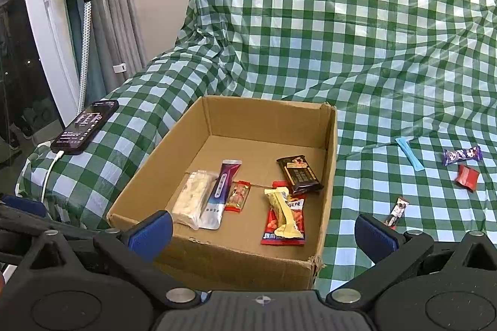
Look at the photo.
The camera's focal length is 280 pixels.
- Facing the camera, which way do I nudge the red square candy @ 467,177 so it gets nearer the dark chocolate bar @ 299,174, my right or left?
- right
- After rotating the image 180 degrees, would the small red-and-black bar @ 399,210 be shown lower than the purple candy @ 462,155?
- no
- In a swap of the red square candy @ 467,177 and the black phone, is the black phone's trip across the image toward the right or left?
- right
- If I poke the left side of the small red-and-black bar @ 399,210, as seen in the image, does it move closer to the black phone?
- no
